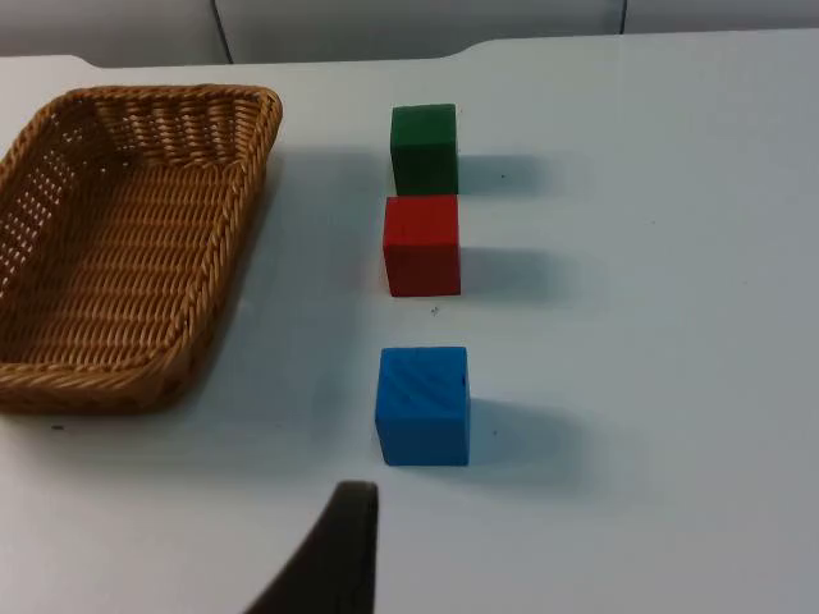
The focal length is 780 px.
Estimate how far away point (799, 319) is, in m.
0.501
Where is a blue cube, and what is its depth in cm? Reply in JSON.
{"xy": [425, 404], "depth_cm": 41.8}
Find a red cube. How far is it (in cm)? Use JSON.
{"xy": [422, 244], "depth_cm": 50.2}
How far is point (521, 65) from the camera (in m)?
0.727
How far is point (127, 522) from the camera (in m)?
0.447
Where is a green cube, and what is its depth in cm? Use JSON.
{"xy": [425, 150], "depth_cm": 56.6}
